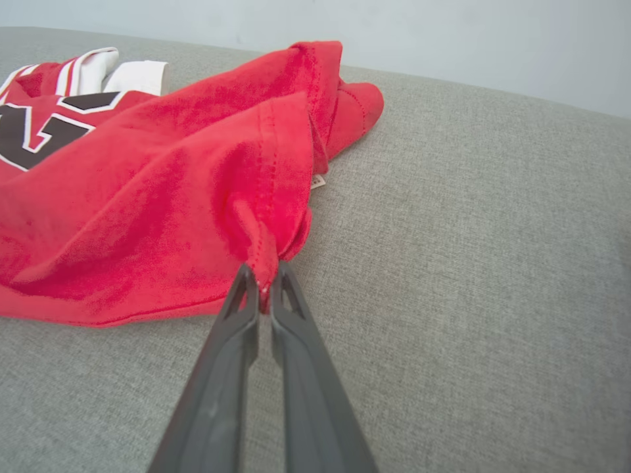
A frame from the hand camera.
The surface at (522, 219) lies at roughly 7 in from the camera.
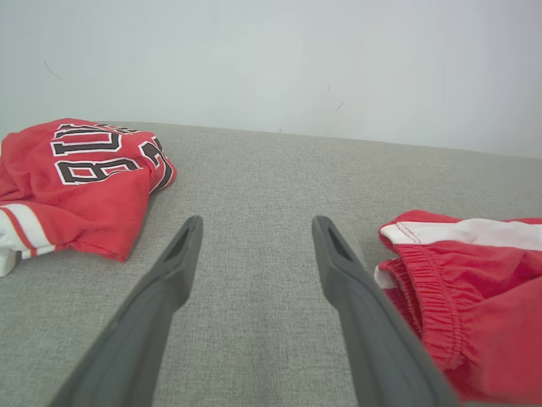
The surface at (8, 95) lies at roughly 19 in from the camera.
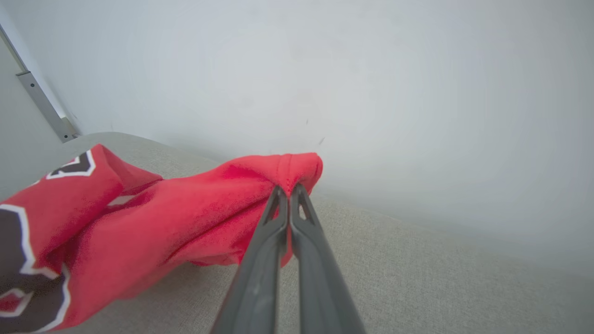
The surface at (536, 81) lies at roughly 10 in from the camera.
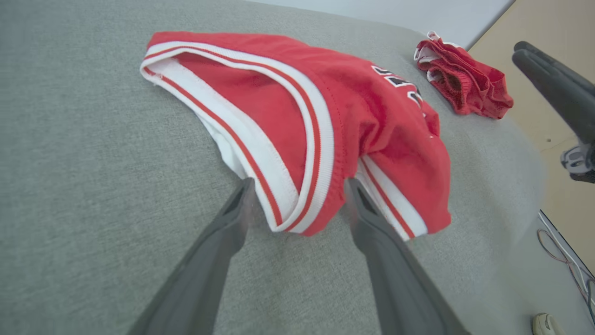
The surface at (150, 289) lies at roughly 4 in from the camera.
